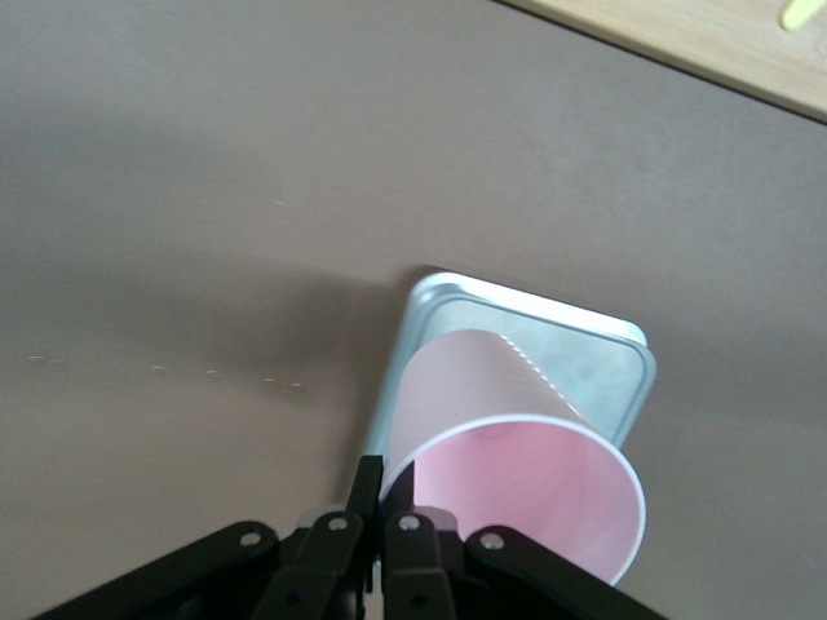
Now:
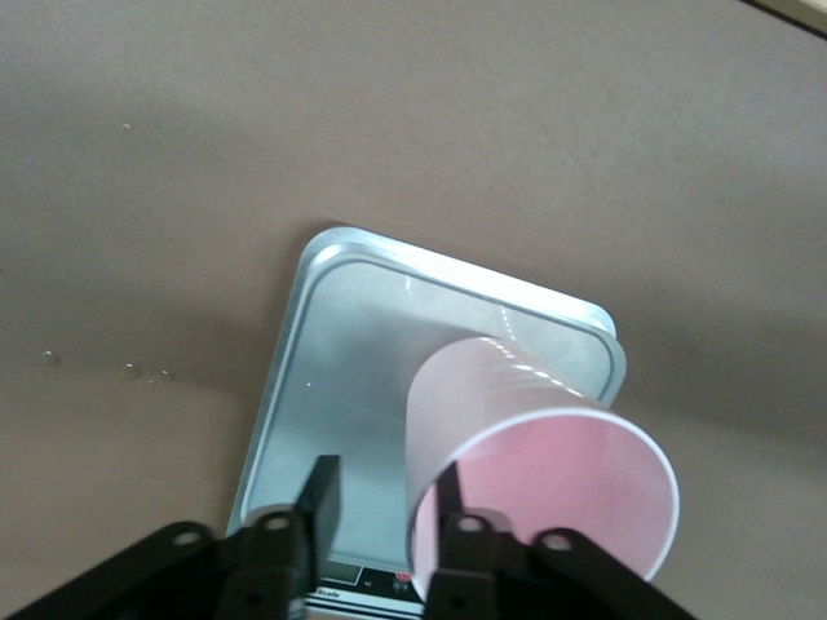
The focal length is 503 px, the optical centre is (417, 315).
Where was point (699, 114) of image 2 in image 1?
[703, 176]
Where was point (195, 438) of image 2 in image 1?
[322, 434]
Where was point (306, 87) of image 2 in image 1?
[413, 171]
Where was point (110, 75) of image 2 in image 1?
[274, 171]
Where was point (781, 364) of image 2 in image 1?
[777, 363]
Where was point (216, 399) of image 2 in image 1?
[339, 403]
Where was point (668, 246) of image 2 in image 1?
[683, 274]
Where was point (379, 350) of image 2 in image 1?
hidden
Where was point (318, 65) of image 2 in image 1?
[422, 156]
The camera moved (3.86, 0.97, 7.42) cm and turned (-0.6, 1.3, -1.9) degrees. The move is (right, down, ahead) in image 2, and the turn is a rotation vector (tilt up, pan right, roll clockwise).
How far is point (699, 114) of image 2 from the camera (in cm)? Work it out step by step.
Match in image 1: (703, 176)
Lens distortion: small
Corrected for the turn = (703, 176) rotated by (0.6, -1.3, 1.9) degrees = (693, 181)
Shift in y = 181 - 114 = 67 px
Pixels from centre = 181 - 315 = -134 px
Depth = (focal length × move down - pixels from centre × move ahead) / shift = (503 × 0.97 - (-134) × 7.42) / 67 = (487.91 - (-994.28)) / 67 = 1482.19 / 67 = 22.1 cm
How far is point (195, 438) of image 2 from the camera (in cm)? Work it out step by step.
Match in image 1: (322, 434)
Lens distortion: small
Corrected for the turn = (322, 434) rotated by (0.6, -1.3, 1.9) degrees = (307, 426)
Shift in x = 307 - 195 = 112 px
Pixels from centre = 307 - 417 = -110 px
Depth = (focal length × move right - pixels from centre × move ahead) / shift = (503 × 3.86 - (-110) × 7.42) / 112 = (1941.58 - (-816.2)) / 112 = 2757.78 / 112 = 24.6 cm
